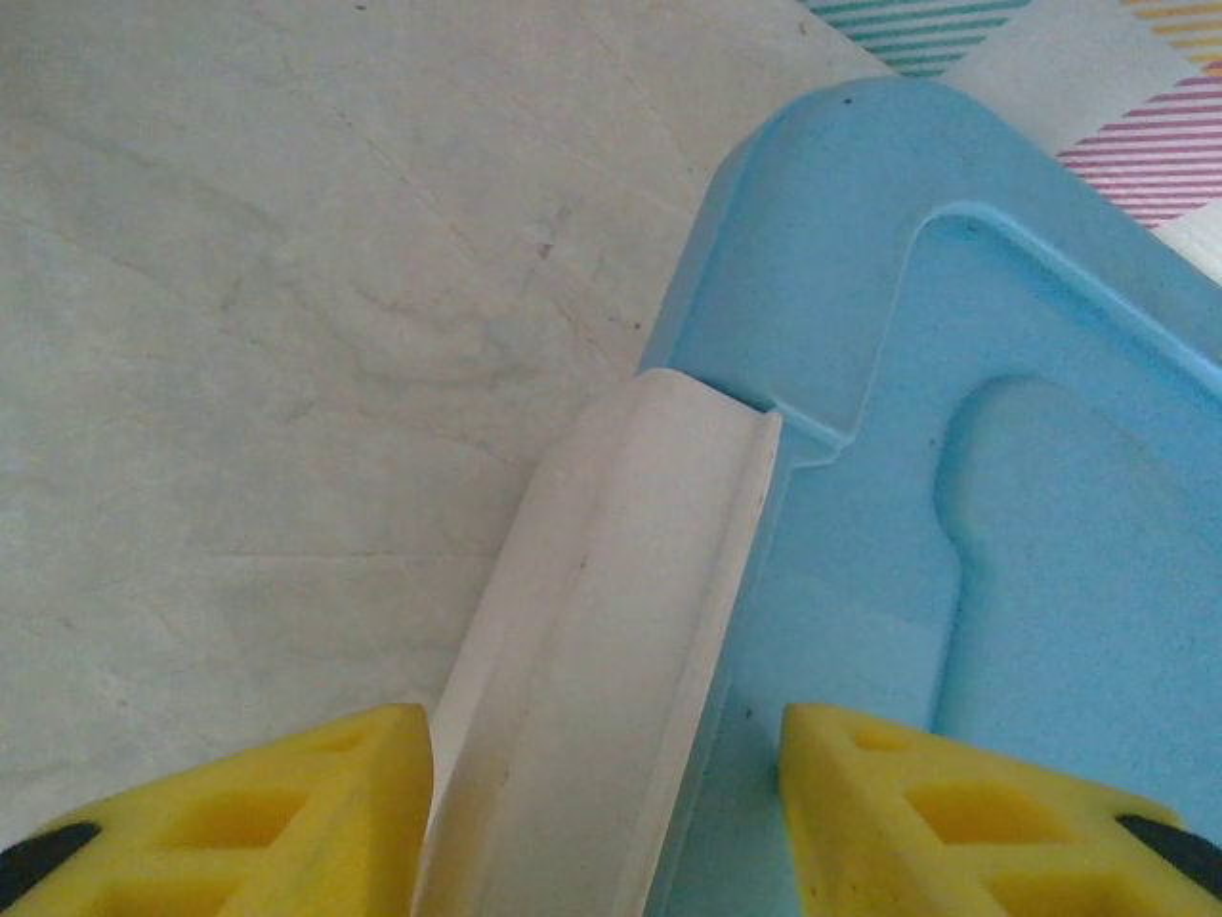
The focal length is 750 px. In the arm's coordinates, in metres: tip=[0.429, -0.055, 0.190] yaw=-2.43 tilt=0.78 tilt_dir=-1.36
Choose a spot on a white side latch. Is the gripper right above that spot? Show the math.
White side latch: at (592, 631)
Going straight down, the gripper lands at: (606, 744)
Error right in the image ~ -0.004 m
Error up in the image ~ 0.014 m
Image right, in the arm's axes = (cos(yaw), sin(yaw)) = (cos(-2.43), sin(-2.43)) = (-0.757, -0.653)
Image up, in the arm's axes = (-sin(yaw), cos(yaw)) = (0.653, -0.757)
Move = error right * image right + error up * image up = -0.004 * (-0.757, -0.653) + 0.014 * (0.653, -0.757) = (0.012, -0.008) m
New position = tip + move = (0.429, -0.055) + (0.012, -0.008) = (0.441, -0.063) m
Distance to move = sqrt(0.012**2 + (-0.008)**2) = 0.014 m
Lined up (within 0.02 m)? 0.014 < 0.02, so yes
